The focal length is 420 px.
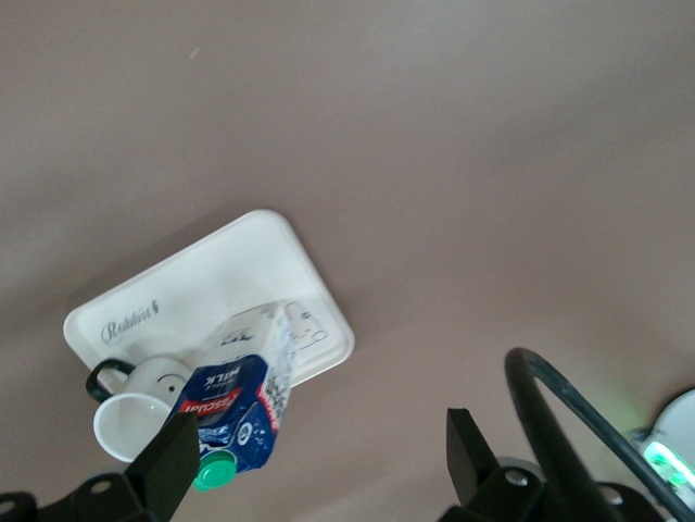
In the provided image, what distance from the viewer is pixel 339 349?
1.766ft

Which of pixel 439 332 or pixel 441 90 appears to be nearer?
pixel 441 90

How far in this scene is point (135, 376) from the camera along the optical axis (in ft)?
1.543

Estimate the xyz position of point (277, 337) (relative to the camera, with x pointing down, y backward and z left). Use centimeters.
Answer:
(8.2, -46.2, 8.0)

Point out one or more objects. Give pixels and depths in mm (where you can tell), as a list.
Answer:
- cup (137, 405)
- tray (217, 285): 500 mm
- milk (241, 402): 321 mm

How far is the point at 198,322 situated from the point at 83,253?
153 mm

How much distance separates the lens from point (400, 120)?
1.510 ft

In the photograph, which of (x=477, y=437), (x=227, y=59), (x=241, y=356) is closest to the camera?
(x=477, y=437)

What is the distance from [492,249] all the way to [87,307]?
493 millimetres

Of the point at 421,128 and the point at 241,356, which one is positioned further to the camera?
the point at 421,128

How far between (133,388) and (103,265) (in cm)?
15.0

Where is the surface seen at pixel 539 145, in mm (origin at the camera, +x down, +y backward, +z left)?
(-134, -477, -216)

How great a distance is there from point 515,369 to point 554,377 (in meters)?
0.071

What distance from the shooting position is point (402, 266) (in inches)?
20.32

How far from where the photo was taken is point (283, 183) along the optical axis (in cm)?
47.5

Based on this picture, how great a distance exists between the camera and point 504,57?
17.53 inches

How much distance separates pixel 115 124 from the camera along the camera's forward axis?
0.444 m

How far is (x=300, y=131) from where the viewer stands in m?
0.458
